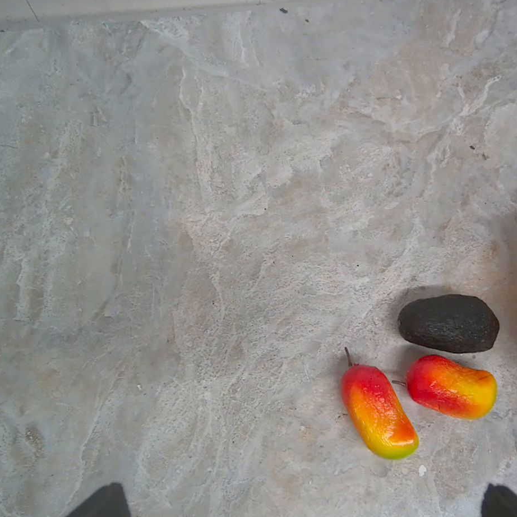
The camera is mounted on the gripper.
Input: Does the red mango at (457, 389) come in wider than 9 cm?
Output: no
Input: Must the red mango go left or right to be in the horizontal centre of the picture?
Output: left
